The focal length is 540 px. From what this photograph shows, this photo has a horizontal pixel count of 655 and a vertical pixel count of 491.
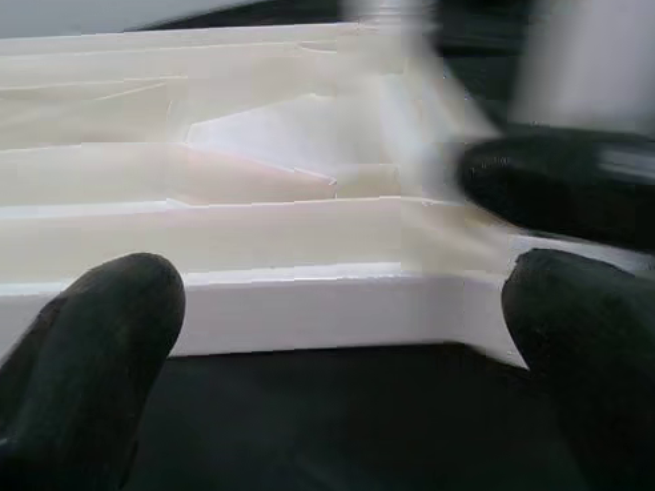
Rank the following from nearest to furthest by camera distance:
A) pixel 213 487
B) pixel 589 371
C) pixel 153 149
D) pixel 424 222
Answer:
pixel 589 371 → pixel 213 487 → pixel 424 222 → pixel 153 149

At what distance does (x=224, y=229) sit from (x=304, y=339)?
0.161ft

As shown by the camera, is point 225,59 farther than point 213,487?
Yes

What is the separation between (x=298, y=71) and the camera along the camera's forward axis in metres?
0.344

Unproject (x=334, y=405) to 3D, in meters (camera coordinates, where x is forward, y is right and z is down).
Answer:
(0.167, 0.002, 0.050)

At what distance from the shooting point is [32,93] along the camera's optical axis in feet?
0.961

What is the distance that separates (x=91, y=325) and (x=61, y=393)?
0.012 metres

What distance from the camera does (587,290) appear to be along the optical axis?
7.9 cm

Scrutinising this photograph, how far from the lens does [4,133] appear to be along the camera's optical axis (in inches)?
10.05

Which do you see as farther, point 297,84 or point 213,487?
point 297,84

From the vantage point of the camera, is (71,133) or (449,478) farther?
(71,133)

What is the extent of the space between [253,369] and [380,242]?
0.202ft

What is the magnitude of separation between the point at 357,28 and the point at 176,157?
0.207m

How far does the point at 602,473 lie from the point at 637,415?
0.037ft

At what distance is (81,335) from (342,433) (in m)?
0.110

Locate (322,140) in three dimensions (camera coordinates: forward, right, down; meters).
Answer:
(0.289, -0.003, -0.057)

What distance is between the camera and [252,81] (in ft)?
1.079

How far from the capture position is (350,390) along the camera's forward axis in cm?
17.1

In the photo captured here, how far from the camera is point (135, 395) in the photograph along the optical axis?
0.077 metres

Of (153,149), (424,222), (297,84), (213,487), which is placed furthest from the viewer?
(297,84)

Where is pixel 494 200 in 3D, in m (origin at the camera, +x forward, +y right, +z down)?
(0.147, 0.045, -0.012)

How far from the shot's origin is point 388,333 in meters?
0.171

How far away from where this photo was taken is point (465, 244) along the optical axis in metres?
0.166
